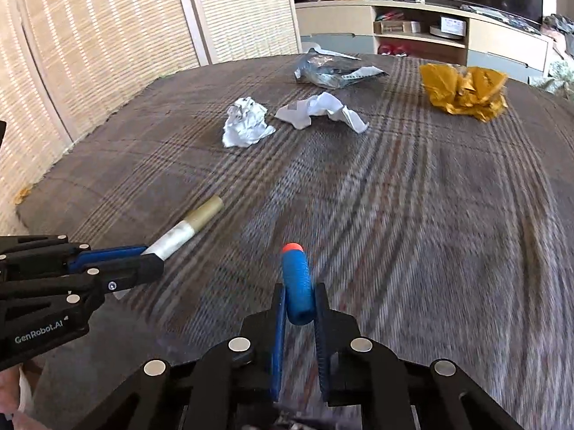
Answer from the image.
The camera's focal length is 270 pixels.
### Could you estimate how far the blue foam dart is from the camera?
11.9 cm.

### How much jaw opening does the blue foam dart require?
1.3 cm.

